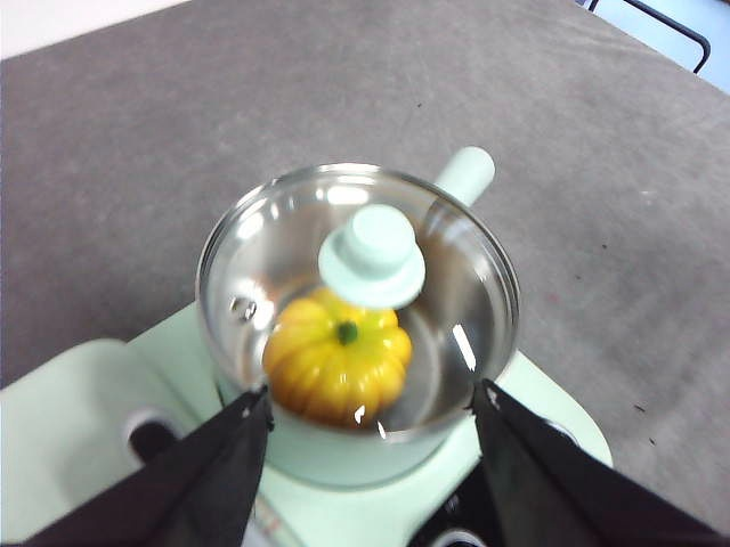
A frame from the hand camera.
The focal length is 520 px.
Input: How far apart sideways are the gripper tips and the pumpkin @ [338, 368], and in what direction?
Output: left: 2 centimeters
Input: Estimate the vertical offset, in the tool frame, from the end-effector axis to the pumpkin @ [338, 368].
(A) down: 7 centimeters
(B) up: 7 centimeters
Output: A
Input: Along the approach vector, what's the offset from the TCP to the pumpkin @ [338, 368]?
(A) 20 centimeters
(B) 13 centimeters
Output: B
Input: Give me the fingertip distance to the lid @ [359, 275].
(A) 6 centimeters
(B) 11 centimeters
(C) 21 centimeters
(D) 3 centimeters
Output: B
